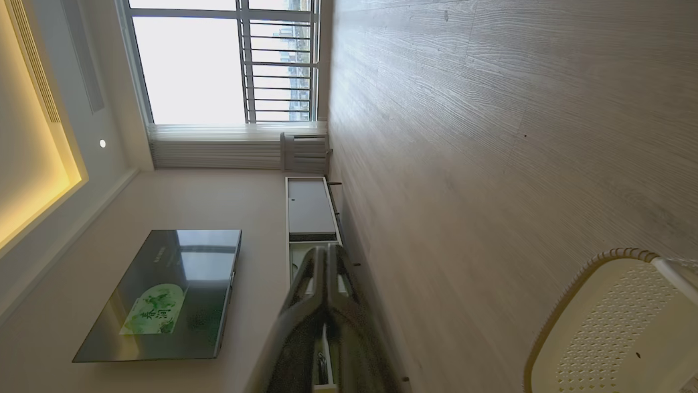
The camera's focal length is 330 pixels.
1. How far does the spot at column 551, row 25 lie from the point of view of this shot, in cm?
62
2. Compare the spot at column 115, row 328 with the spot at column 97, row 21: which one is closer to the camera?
spot at column 115, row 328
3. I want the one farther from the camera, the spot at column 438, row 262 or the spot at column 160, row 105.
spot at column 160, row 105
